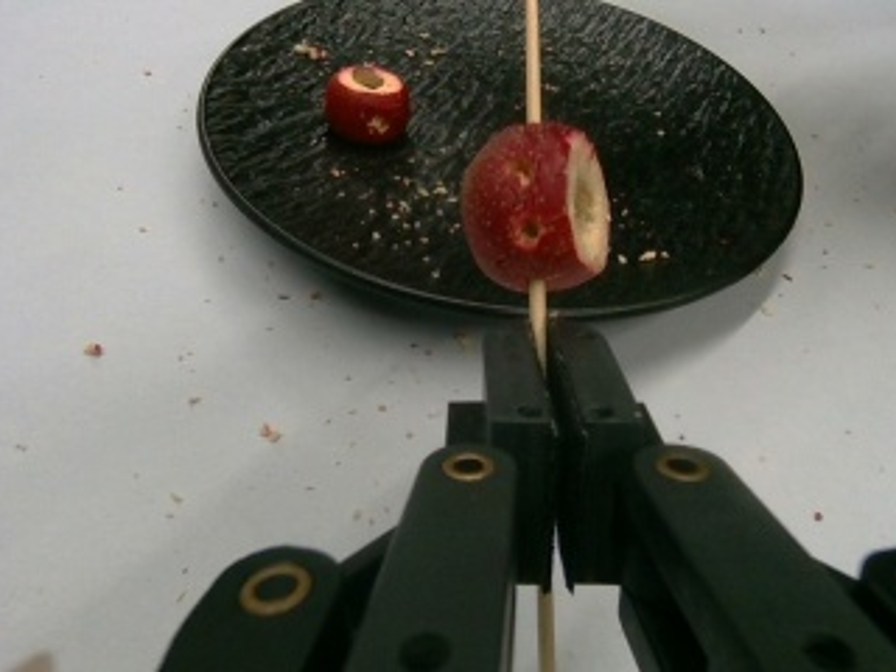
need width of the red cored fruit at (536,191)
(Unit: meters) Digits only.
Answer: 0.022
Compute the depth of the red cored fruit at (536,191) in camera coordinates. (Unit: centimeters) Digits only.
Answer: 8.2
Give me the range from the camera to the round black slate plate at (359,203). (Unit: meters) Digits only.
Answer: 0.185
